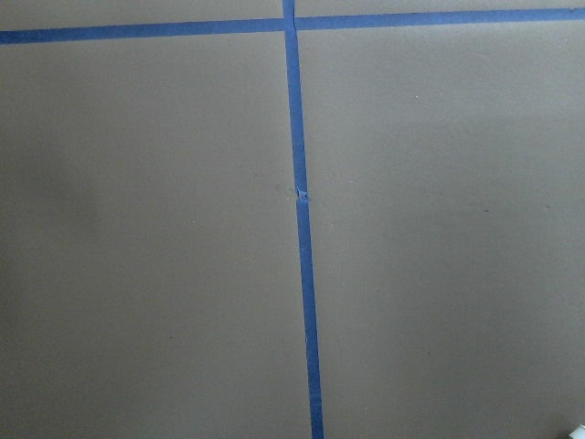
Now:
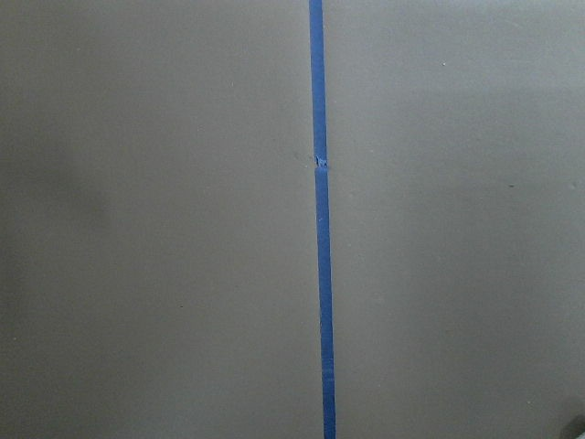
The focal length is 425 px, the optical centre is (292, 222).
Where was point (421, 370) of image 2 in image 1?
[406, 391]
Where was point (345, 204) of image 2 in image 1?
[327, 233]
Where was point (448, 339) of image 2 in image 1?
[431, 360]
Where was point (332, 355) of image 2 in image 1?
[318, 379]
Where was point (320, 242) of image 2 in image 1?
[303, 271]
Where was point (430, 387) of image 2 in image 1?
[416, 407]
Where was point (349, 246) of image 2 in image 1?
[332, 273]
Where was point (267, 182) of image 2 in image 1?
[250, 214]
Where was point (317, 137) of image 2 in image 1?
[297, 170]
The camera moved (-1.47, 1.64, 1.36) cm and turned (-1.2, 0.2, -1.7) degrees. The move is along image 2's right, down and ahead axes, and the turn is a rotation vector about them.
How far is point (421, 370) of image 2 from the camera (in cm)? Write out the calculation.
In image 1: (406, 391)
Lens distortion: small
With the camera's turn undone = (406, 391) rotated by (1.2, -0.2, 1.7) degrees = (399, 384)
Parallax in x = 399 − 421 = -22 px
Pixels from centre = 399 − 292 = 107 px
Depth = (focal length × move right − pixels from centre × move ahead) ÷ parallax = (425 × (-1.47) − 107 × 1.36) ÷ (-22) = (-624.75 − 145.52) ÷ (-22) = -770.27 ÷ (-22) = 35.0 cm
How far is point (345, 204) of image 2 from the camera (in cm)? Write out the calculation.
In image 1: (327, 233)
Lens distortion: small
With the camera's turn undone = (327, 233) rotated by (1.2, -0.2, 1.7) degrees = (325, 225)
Parallax in y = 225 − 204 = 21 px
Pixels from centre = 225 − 222 = 3 px
Depth = (focal length × move down − pixels from centre × move ahead) ÷ parallax = (425 × 1.64 − 3 × 1.36) ÷ 21 = (697 − 4.08) ÷ 21 = 692.92 ÷ 21 = 33.0 cm
